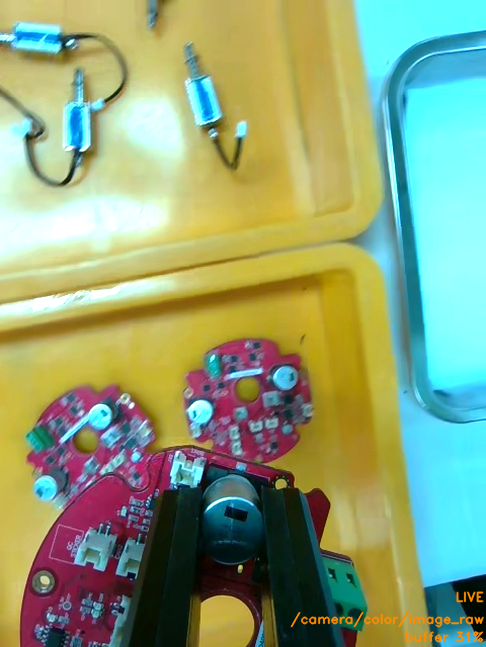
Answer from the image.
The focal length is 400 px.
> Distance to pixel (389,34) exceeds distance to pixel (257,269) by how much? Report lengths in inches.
2.2 inches
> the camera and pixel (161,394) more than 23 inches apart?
no
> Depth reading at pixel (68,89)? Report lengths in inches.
10.6 inches
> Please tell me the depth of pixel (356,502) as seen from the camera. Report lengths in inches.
11.8 inches
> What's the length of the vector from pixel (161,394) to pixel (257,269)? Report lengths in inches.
5.0 inches
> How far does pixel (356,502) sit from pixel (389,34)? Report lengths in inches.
13.5 inches
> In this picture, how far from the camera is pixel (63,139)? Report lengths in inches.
10.7 inches
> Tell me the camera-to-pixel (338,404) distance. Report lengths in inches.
11.7 inches
